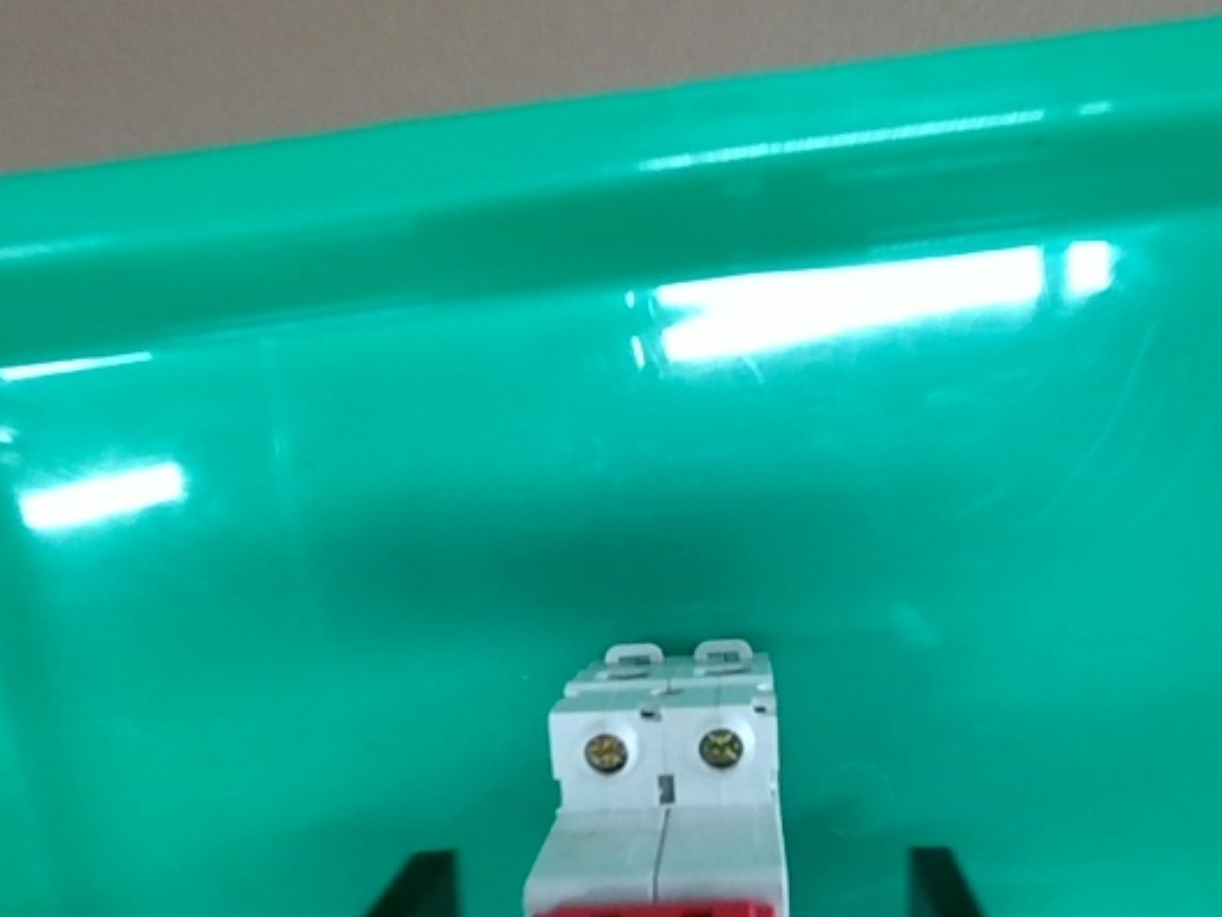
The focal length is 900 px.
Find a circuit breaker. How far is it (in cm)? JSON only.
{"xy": [656, 888], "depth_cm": 12.3}
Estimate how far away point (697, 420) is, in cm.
17.3
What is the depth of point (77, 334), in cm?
16.5
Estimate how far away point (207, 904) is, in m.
0.185
